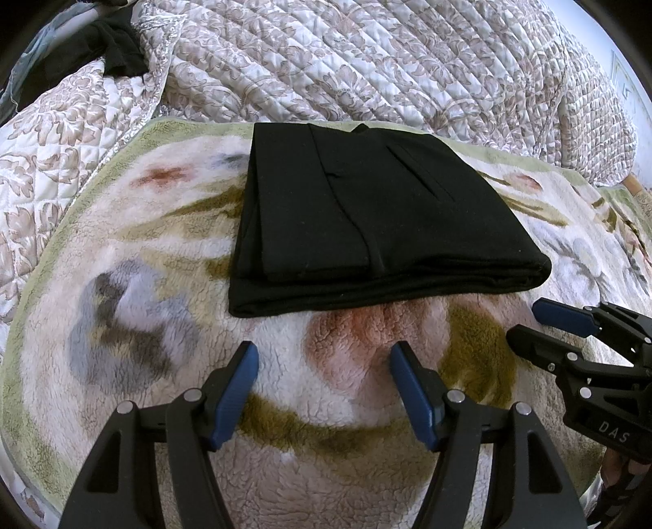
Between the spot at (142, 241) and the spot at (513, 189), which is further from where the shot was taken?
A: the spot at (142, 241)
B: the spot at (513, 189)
B

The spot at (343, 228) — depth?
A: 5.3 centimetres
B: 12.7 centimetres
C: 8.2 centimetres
B

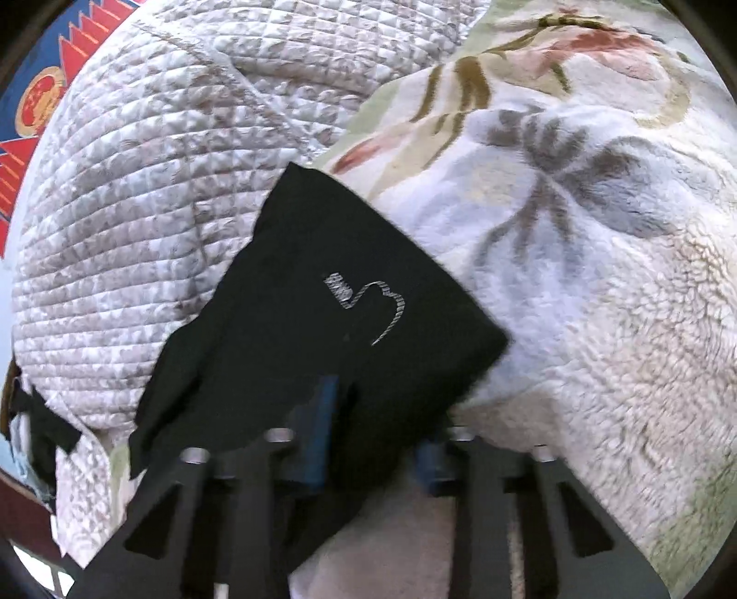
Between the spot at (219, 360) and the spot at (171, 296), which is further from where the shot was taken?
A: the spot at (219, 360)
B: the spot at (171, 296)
B

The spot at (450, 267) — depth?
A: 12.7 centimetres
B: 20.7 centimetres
A

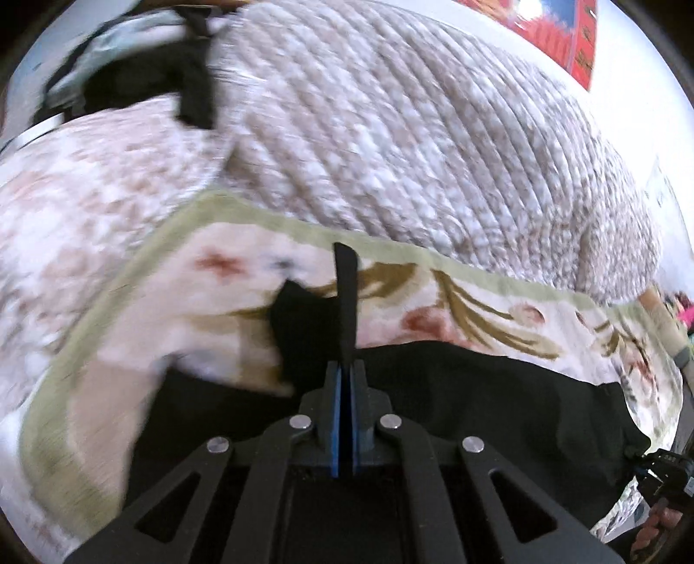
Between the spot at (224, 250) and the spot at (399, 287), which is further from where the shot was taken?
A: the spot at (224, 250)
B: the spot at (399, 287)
B

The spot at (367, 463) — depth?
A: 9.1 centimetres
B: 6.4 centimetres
B

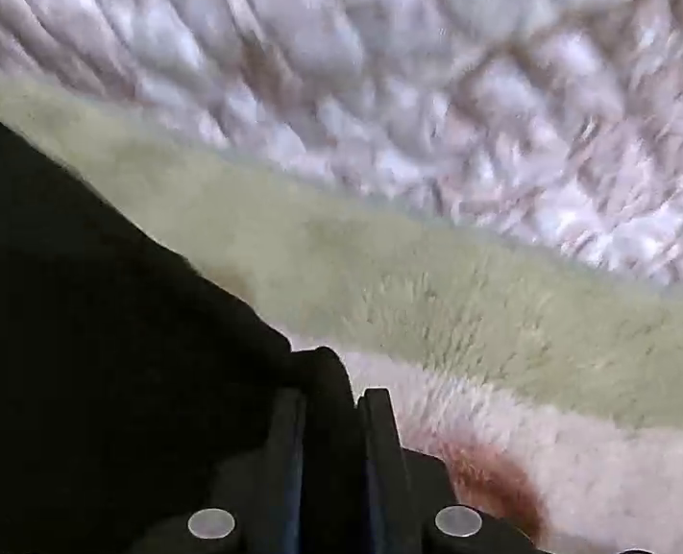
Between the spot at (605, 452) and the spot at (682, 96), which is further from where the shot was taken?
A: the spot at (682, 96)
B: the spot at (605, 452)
A

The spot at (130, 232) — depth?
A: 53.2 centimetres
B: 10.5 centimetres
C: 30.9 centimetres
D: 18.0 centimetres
D

